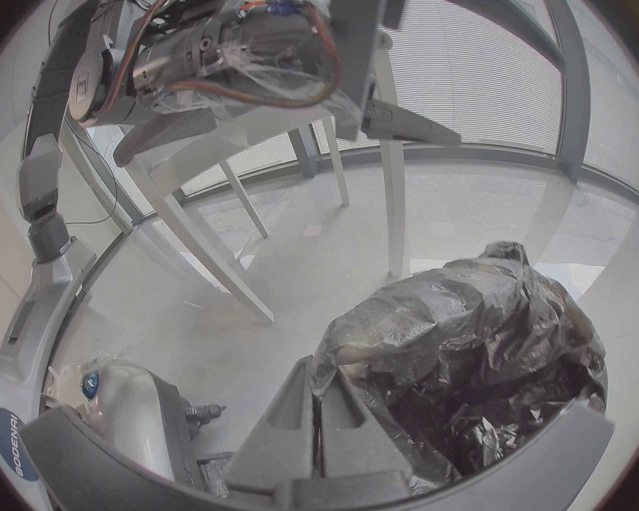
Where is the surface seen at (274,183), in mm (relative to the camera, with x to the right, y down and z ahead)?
(-272, -443, 1073)

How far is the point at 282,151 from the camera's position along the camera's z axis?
105.3 centimetres

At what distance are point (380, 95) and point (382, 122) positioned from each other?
131 mm

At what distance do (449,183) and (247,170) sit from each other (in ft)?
3.988

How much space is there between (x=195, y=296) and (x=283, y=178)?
2.698 ft

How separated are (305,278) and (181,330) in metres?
0.452

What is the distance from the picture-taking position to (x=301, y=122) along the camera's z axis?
7.67 inches

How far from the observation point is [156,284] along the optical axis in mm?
725

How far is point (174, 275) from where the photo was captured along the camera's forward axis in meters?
0.718

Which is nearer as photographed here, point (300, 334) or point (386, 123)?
point (386, 123)

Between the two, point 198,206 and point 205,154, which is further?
point 198,206

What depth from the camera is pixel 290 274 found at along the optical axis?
527 millimetres

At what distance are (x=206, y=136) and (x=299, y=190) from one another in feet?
2.445

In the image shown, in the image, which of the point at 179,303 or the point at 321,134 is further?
the point at 321,134

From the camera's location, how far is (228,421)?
28.0cm

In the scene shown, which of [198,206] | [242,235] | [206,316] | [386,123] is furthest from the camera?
[198,206]

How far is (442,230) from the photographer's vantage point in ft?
1.556

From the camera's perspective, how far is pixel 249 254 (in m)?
0.649

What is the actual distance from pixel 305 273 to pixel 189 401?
46.4 centimetres

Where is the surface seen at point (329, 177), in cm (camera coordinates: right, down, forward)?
(5.1, -39.4, 89.8)

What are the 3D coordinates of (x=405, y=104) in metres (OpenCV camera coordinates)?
(0.412, -0.720, 0.694)

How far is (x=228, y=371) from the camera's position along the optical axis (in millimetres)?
365

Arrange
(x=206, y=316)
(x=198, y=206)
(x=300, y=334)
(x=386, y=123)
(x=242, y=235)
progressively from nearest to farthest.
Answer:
(x=386, y=123), (x=300, y=334), (x=206, y=316), (x=242, y=235), (x=198, y=206)
